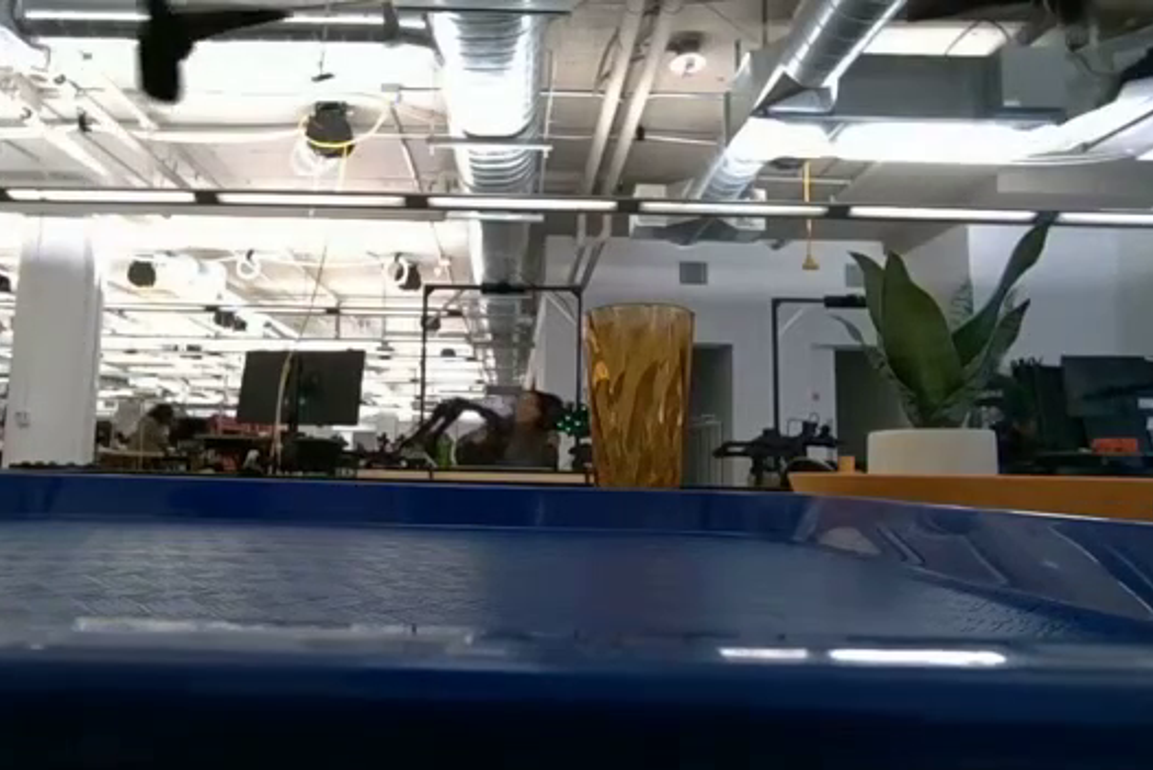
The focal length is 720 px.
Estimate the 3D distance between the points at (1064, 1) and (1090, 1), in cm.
2.0
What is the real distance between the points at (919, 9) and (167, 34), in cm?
51.8
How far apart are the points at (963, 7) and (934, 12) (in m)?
0.017
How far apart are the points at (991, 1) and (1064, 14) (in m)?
0.052
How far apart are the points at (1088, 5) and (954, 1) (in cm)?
8.6
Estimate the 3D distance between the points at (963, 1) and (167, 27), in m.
0.535
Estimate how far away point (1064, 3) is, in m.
0.480
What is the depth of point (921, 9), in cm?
50.5
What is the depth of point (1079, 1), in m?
0.479
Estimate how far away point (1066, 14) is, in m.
0.488
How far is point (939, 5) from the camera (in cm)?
49.8
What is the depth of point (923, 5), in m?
0.505
